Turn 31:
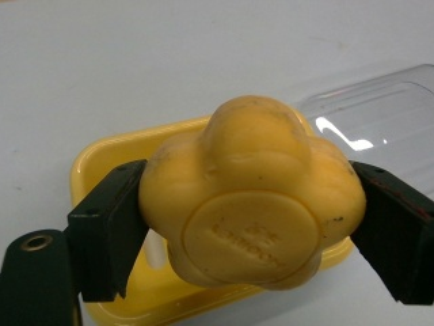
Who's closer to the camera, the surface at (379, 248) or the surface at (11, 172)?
It looks like the surface at (379, 248) is nearer.
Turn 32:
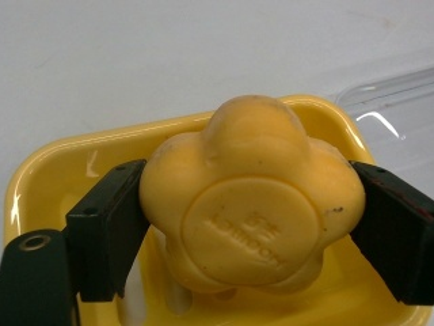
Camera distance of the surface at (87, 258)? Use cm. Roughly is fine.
Maybe 7 centimetres.
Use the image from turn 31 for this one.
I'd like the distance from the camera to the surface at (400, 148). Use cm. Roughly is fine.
Around 30 centimetres.
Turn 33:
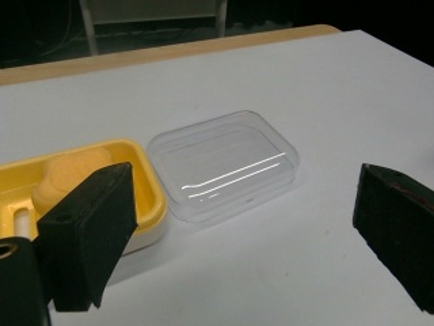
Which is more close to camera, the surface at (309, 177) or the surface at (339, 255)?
The surface at (339, 255) is closest.
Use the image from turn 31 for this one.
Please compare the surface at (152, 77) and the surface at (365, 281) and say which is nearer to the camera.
It's the surface at (365, 281).
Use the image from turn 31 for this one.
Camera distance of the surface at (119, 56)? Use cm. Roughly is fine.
About 34 centimetres.
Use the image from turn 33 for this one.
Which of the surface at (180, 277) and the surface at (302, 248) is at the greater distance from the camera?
The surface at (302, 248) is the farther one.
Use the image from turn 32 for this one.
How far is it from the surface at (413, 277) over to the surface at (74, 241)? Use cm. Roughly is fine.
Around 8 centimetres.
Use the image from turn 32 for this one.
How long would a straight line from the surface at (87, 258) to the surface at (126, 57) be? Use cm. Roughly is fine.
About 25 centimetres, straight-line.
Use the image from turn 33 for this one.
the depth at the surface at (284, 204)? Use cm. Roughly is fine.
I'd say 37 centimetres.
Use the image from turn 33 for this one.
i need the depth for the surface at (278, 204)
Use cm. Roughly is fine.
It's about 37 centimetres away.
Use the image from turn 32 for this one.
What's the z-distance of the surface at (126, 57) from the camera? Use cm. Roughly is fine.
It's 28 centimetres away.
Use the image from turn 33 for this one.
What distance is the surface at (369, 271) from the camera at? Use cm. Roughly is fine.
32 centimetres from the camera.
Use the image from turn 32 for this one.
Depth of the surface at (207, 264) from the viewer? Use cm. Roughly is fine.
Around 8 centimetres.
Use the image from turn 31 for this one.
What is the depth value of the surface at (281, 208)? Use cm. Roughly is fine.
It's about 7 centimetres away.
